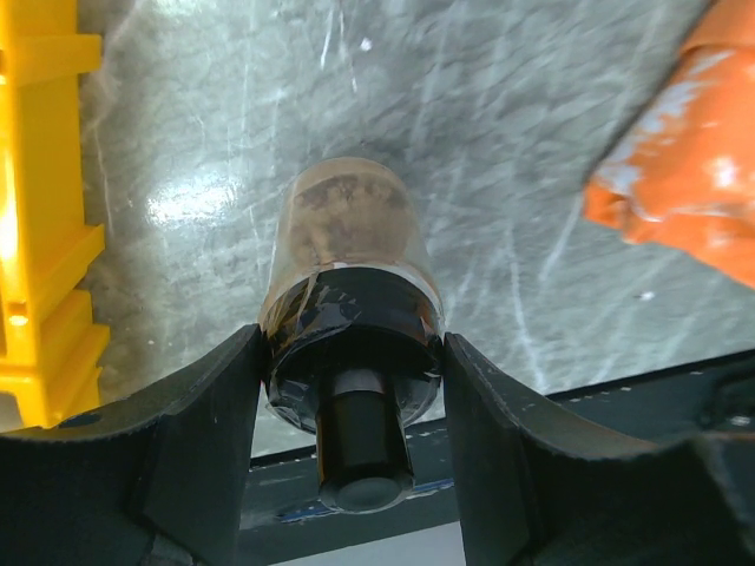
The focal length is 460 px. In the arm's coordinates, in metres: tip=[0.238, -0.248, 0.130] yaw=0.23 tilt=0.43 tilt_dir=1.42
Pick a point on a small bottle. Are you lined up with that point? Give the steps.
Small bottle: at (352, 313)
Where the gripper would land: (357, 340)
Gap right in the image ≈ -0.002 m
Gap up in the image ≈ 0.020 m
Image right, in the arm's axes = (cos(yaw), sin(yaw)) = (cos(0.23), sin(0.23)) = (0.974, 0.228)
Image up, in the arm's axes = (-sin(yaw), cos(yaw)) = (-0.228, 0.974)
Move = gap right × image right + gap up × image up = -0.002 × (0.974, 0.228) + 0.020 × (-0.228, 0.974) = (-0.007, 0.019) m
Target = tip + move = (0.238, -0.248) + (-0.007, 0.019) = (0.231, -0.229) m
Length of the move = √((-0.007)² + 0.019²) = 0.02025 m
Lined up (within 0.02 m)? 0.02025 ≥ 0.02, so no
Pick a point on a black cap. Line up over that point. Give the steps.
Black cap: at (362, 454)
Where the gripper would land: (357, 340)
Gap right in the image ≈ -0.004 m
Gap up in the image ≈ 0.001 m
Image right, in the arm's axes = (cos(yaw), sin(yaw)) = (cos(0.23), sin(0.23)) = (0.974, 0.228)
Image up, in the arm's axes = (-sin(yaw), cos(yaw)) = (-0.228, 0.974)
Move = gap right × image right + gap up × image up = -0.004 × (0.974, 0.228) + 0.001 × (-0.228, 0.974) = (-0.004, 0.000) m
Target = tip + move = (0.238, -0.248) + (-0.004, 0.000) = (0.234, -0.248) m
Length of the move = √((-0.004)² + 0.000²) = 0.004 m
Lined up before the move (within 0.02 m)? 0.004 < 0.02, so yes
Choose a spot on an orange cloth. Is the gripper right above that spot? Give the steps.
Orange cloth: at (675, 185)
Where the gripper would land: (357, 340)
Gap right in the image ≈ 0.157 m
Gap up in the image ≈ 0.029 m
Image right, in the arm's axes = (cos(yaw), sin(yaw)) = (cos(0.23), sin(0.23)) = (0.974, 0.228)
Image up, in the arm's axes = (-sin(yaw), cos(yaw)) = (-0.228, 0.974)
Move = gap right × image right + gap up × image up = 0.157 × (0.974, 0.228) + 0.029 × (-0.228, 0.974) = (0.146, 0.064) m
Target = tip + move = (0.238, -0.248) + (0.146, 0.064) = (0.384, -0.184) m
Length of the move = √(0.146² + 0.064²) = 0.159 m
Lined up (within 0.02 m)? 0.159 ≥ 0.02, so no
